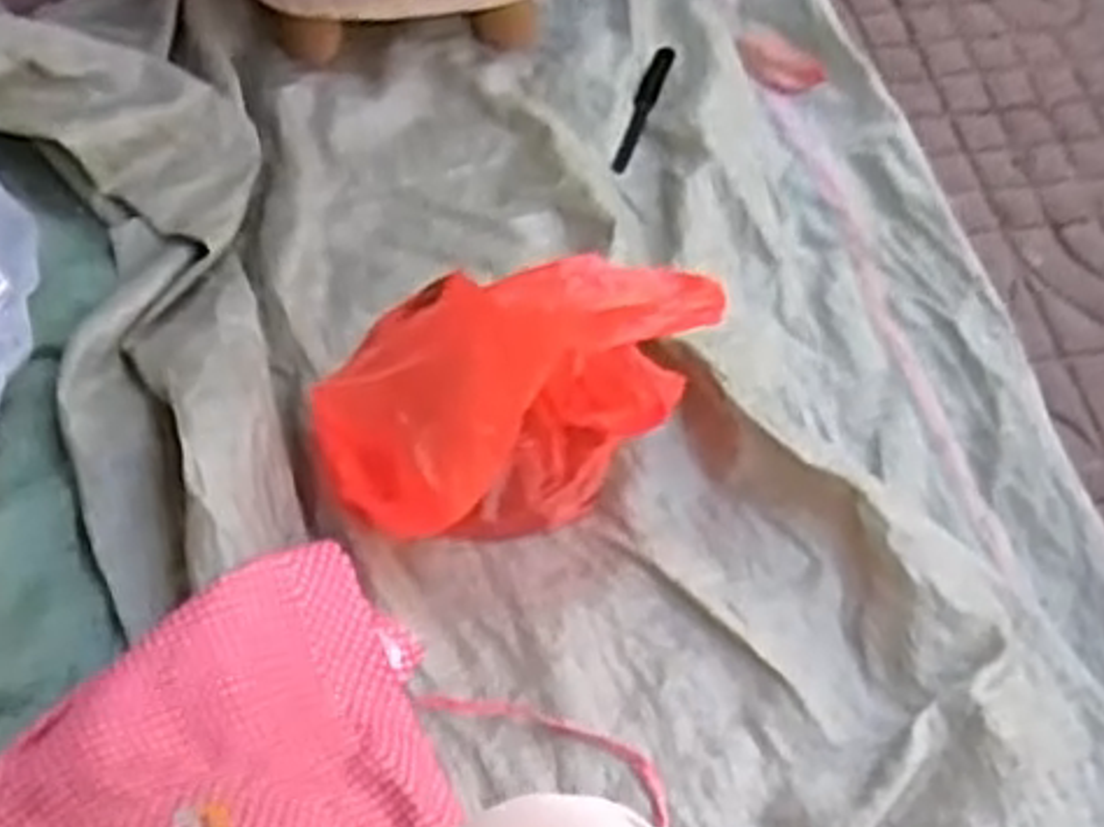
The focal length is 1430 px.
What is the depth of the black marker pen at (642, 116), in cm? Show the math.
Edges: (669, 45), (613, 173)
Real span across the view ≈ 11.0 cm
Span in the image = √((669 - 613)² + (173 - 45)²) = 140 px
Depth = focal length · real span / span in the image = 1430 · 11.0 / 140 = 112.4 cm
